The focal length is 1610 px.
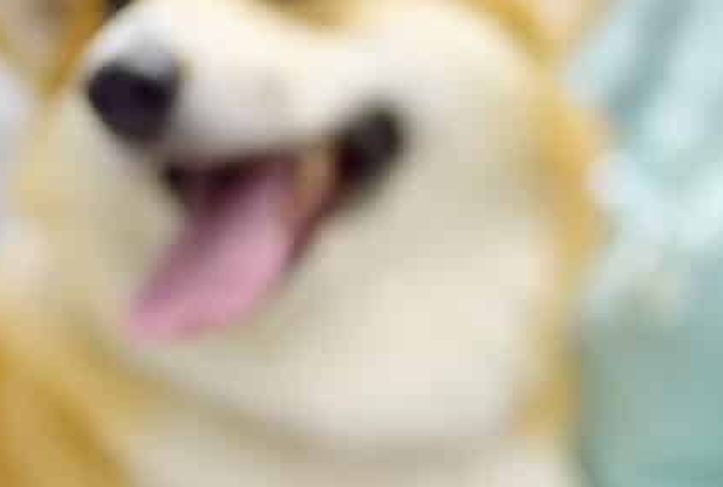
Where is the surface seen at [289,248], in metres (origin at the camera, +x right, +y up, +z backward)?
(-0.03, 0.00, -0.72)

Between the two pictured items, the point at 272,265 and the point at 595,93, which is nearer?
the point at 272,265

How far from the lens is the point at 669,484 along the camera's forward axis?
81 centimetres

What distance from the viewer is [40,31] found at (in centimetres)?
79

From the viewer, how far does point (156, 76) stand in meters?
0.64

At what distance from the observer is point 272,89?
0.68 metres

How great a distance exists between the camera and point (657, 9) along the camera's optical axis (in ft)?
2.96

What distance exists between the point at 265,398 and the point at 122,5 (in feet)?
0.62

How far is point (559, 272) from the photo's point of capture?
0.80m

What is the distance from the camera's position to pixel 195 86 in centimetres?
65

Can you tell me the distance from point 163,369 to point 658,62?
335 millimetres

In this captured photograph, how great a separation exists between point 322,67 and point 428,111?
60 mm

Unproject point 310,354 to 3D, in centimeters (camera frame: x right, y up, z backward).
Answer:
(-2, -5, -74)

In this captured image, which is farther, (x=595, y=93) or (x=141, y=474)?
(x=595, y=93)

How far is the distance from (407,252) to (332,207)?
1.9 inches

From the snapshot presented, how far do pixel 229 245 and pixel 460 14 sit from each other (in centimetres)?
16

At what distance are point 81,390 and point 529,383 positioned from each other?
0.22 metres

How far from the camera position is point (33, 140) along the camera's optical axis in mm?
776

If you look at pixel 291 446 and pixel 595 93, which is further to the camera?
pixel 595 93

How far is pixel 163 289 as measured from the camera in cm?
69

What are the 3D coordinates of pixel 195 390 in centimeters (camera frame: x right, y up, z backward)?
(-7, -7, -74)
